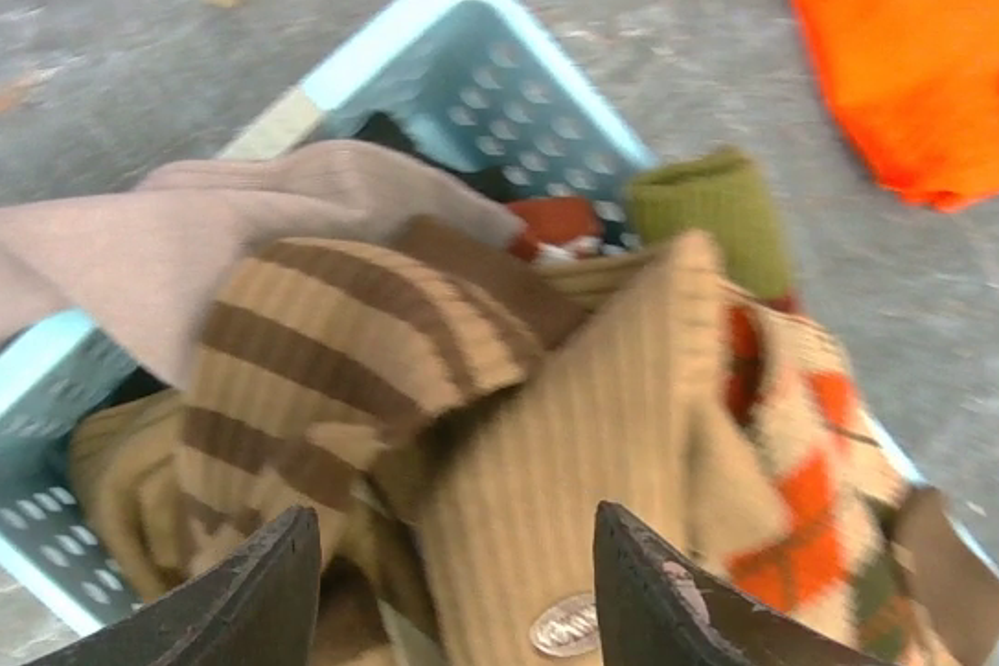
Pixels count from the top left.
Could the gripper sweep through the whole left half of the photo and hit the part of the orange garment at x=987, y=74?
no
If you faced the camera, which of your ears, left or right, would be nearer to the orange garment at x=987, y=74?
left
